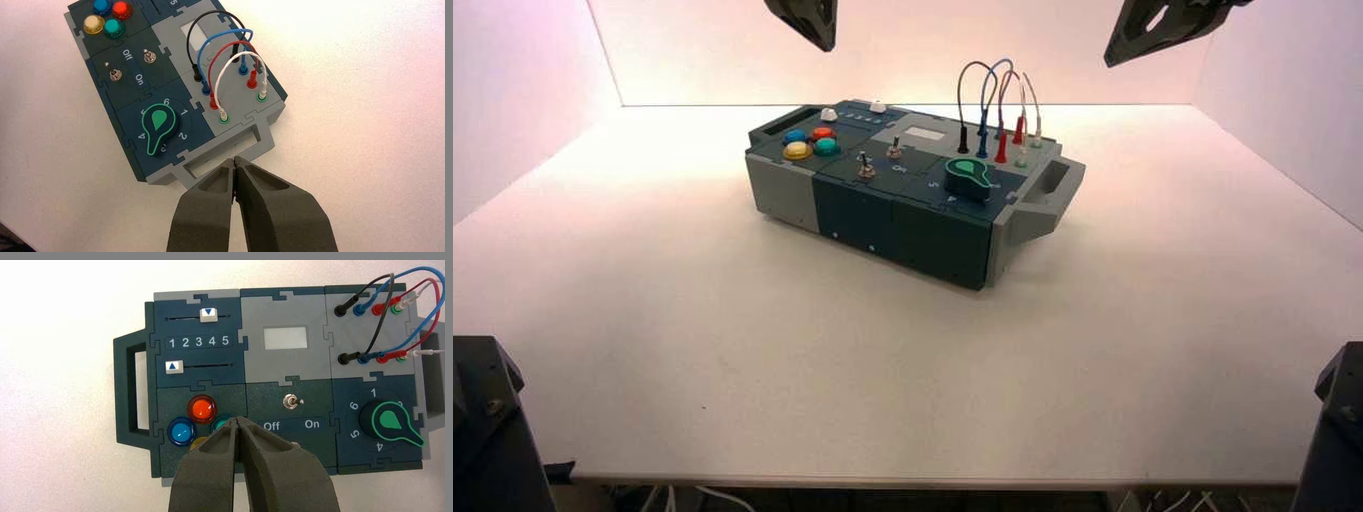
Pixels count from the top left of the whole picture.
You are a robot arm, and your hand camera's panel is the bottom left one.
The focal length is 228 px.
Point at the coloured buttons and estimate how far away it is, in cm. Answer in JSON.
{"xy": [202, 408], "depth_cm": 24.4}
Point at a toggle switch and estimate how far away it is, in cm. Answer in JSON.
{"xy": [289, 401], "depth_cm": 25.6}
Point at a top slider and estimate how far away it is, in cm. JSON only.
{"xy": [207, 314], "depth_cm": 24.6}
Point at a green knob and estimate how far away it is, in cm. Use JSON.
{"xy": [391, 421], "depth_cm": 23.7}
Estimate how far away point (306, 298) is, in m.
0.261
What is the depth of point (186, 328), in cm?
25.6
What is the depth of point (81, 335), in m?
0.338
